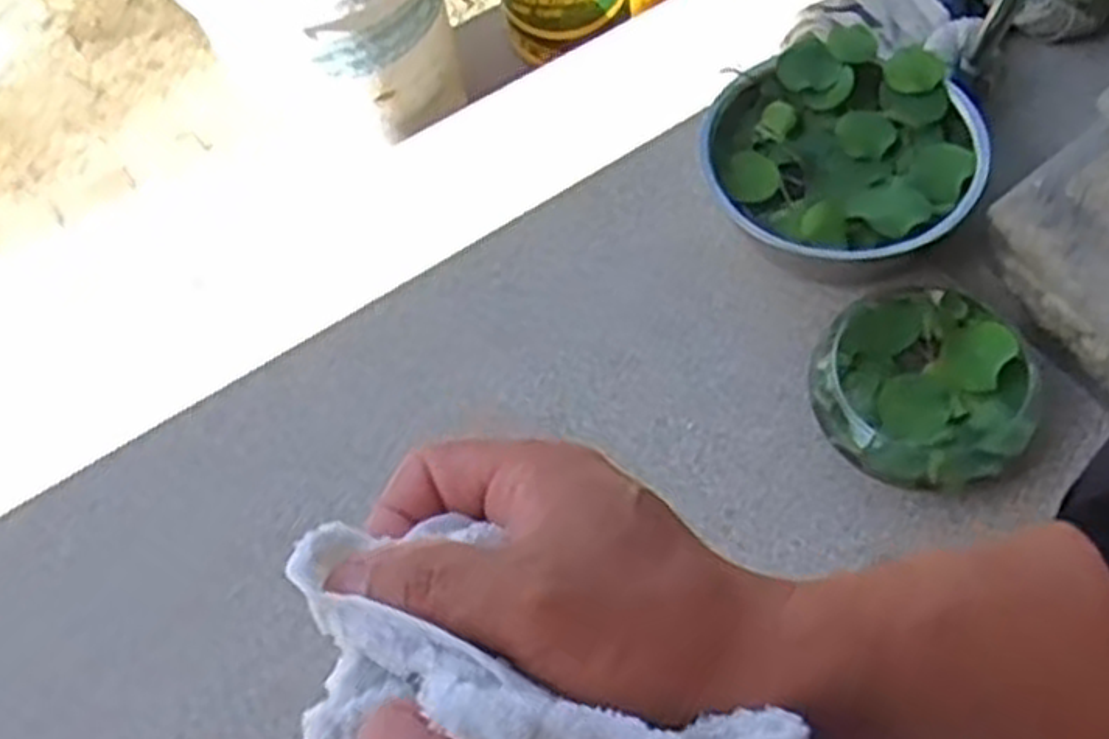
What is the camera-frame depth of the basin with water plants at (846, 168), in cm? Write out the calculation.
Edge pixels: (734, 224), (959, 83)
Physical size parallel to the image plane ≈ 26.6 cm
Apparent size = √((959 − 734)² + (224 − 83)²) = 266 px
Focal length ≈ 1100 px
Depth = focal length × physical size / apparent size = 1100 × 26.6 / 266 = 110.0 cm
